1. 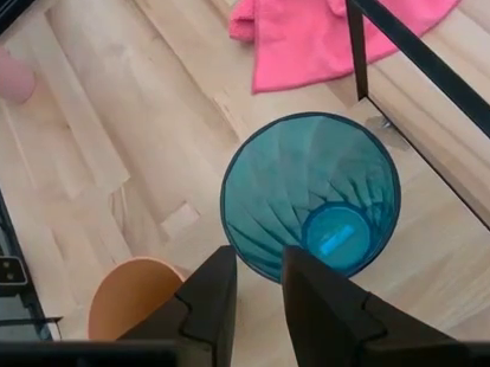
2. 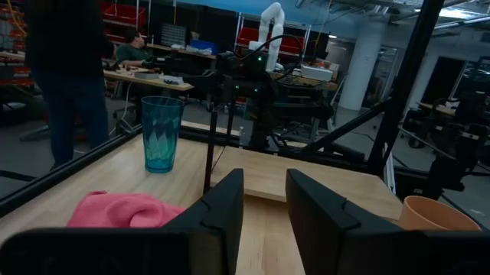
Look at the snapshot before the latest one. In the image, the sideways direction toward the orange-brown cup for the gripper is left.
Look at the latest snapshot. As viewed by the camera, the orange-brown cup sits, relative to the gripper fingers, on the right.
